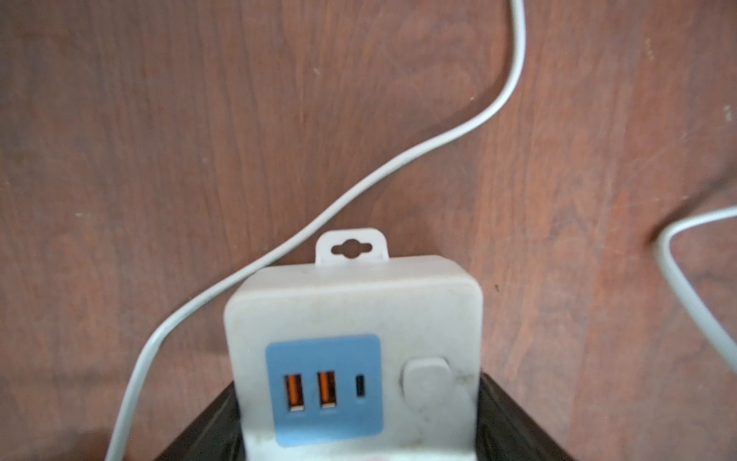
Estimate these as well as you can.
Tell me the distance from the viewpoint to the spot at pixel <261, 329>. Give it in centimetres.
7.1 cm.
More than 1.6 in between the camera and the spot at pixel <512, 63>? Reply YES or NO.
YES.
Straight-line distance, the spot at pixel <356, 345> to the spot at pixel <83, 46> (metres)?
0.122 m.
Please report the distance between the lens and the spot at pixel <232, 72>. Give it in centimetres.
8.5 cm.
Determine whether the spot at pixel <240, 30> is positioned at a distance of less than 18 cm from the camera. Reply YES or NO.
YES.
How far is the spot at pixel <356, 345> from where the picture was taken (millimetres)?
73 mm.
